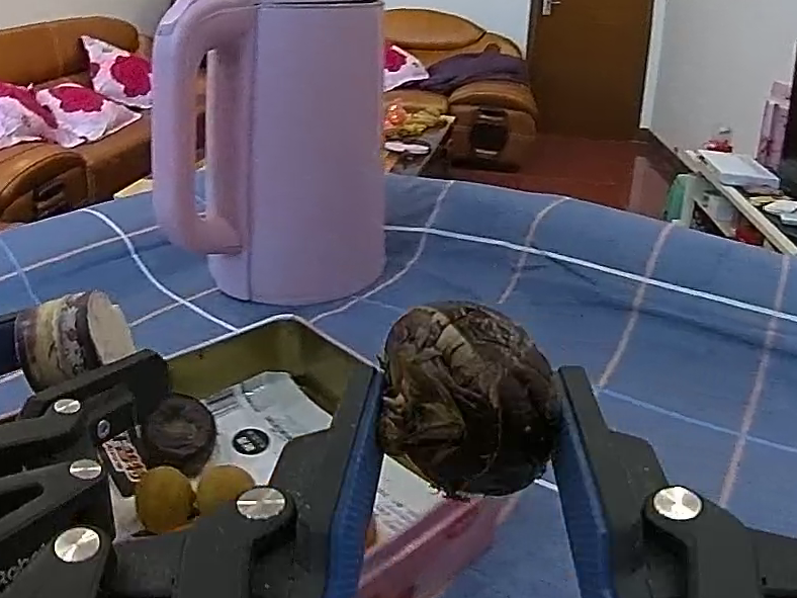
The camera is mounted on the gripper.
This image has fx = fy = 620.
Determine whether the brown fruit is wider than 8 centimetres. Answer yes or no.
no

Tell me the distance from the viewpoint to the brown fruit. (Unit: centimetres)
10.2 centimetres

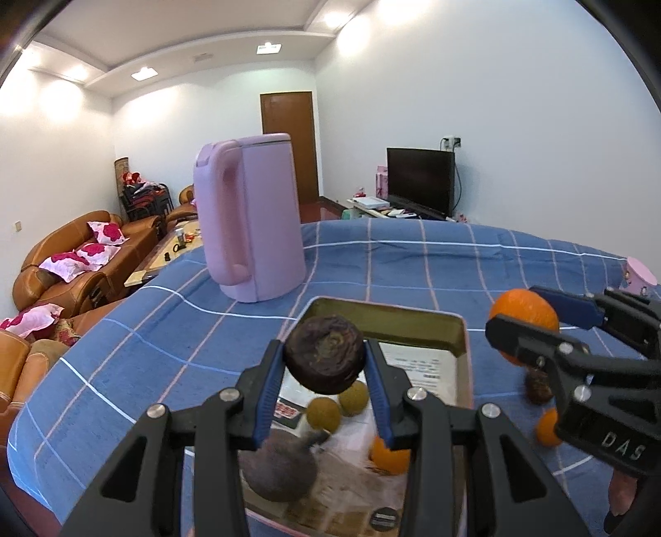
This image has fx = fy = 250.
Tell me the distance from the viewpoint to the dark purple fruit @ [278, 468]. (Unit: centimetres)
10.5 centimetres

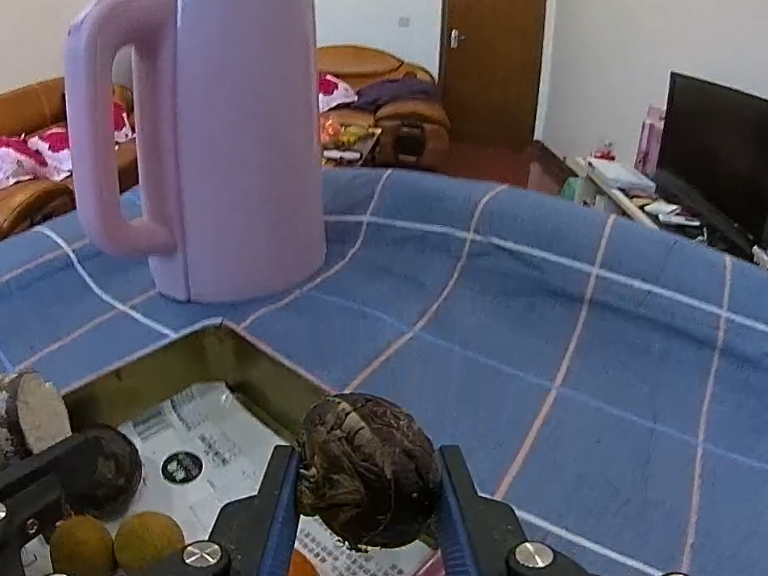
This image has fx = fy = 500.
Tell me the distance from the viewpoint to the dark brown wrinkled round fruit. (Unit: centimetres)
10.1 centimetres

